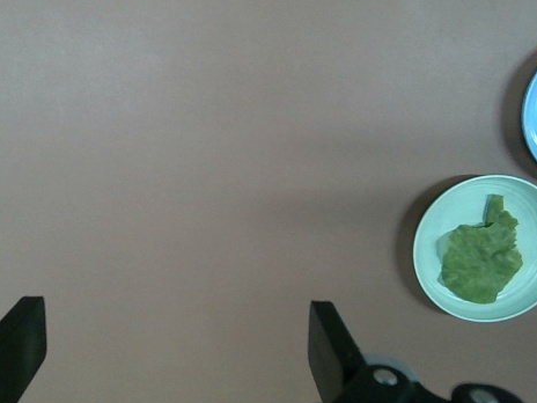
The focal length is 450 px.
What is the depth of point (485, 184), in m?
0.577
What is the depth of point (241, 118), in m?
0.587
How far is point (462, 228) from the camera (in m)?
0.588
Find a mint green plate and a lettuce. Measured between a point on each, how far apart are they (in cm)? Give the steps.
Mint green plate: pixel (461, 205), depth ≈ 58.6 cm
Lettuce: pixel (482, 261), depth ≈ 58.6 cm
Gap across the image ≈ 7.9 cm
Depth gap = 58.6 - 58.6 = 0.0 cm
Total distance = √(gap across the image² + depth gap²) = √(7.9² + 0.0²) = 7.9 cm
